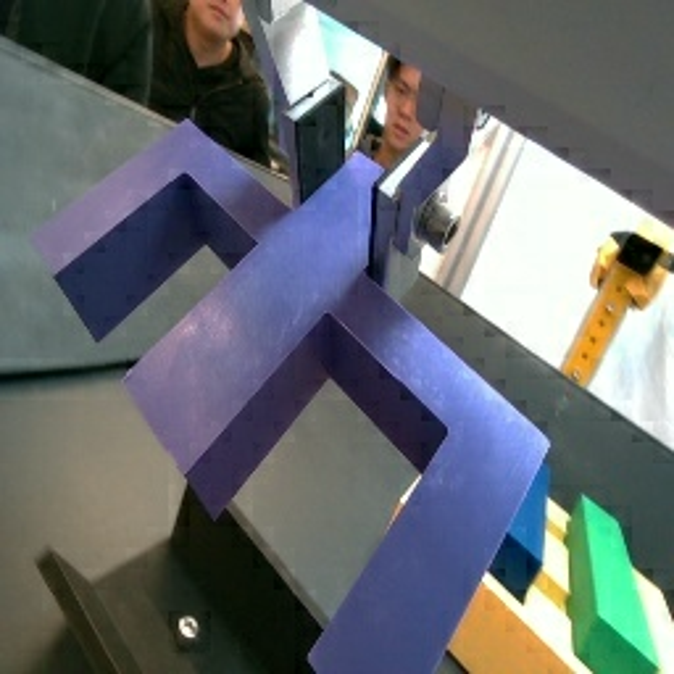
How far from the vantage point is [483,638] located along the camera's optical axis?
28.5cm

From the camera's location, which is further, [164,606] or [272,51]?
[164,606]

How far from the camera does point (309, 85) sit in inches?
5.12

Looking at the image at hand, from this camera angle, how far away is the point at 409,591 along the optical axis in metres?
0.085

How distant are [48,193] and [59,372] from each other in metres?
0.111

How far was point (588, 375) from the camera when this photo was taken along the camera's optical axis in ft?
1.878

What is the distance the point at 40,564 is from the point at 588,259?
0.687 meters

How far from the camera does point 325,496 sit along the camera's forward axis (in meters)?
0.371

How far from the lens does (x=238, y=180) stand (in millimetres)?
147

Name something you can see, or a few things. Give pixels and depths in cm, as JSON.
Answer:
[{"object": "fixture", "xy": [188, 593], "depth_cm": 22.9}]

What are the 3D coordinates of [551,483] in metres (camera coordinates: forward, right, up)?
(0.533, 0.290, -0.144)

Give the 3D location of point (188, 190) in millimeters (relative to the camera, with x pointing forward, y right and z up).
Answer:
(155, -54, 41)

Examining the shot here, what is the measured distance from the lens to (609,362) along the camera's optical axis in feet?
1.950

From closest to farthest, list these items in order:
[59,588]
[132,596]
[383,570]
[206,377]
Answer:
[383,570] → [206,377] → [59,588] → [132,596]

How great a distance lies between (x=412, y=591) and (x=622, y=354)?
65.0 cm

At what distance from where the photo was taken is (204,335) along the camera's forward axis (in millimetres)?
113

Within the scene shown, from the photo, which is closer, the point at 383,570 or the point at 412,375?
the point at 383,570

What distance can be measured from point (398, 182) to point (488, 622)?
26.6cm
